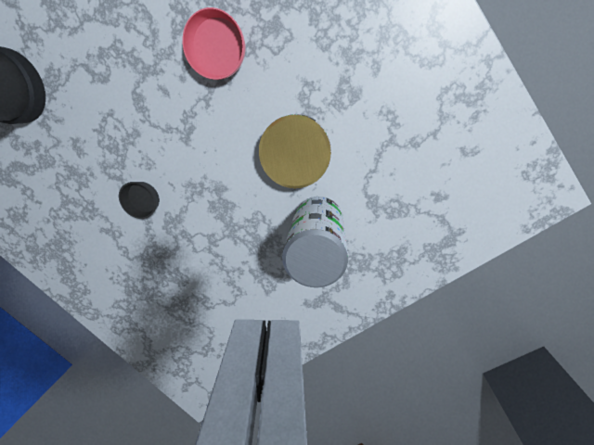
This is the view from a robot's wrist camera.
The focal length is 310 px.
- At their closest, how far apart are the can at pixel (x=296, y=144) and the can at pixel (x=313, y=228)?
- approximately 21mm
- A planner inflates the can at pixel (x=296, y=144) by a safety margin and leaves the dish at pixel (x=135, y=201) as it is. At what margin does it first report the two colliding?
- approximately 158mm
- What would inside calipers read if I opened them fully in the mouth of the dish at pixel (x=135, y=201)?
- approximately 48mm
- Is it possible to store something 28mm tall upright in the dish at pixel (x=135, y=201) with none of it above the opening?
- nope
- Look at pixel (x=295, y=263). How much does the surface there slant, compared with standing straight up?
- approximately 90 deg
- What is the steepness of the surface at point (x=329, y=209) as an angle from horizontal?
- approximately 90 deg
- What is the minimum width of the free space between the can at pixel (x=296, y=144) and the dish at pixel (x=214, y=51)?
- approximately 68mm
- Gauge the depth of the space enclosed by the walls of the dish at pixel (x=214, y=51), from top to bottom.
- approximately 18mm
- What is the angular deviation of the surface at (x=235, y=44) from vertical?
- approximately 90 deg
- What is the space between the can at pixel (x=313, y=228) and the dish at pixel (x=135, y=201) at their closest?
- approximately 188mm
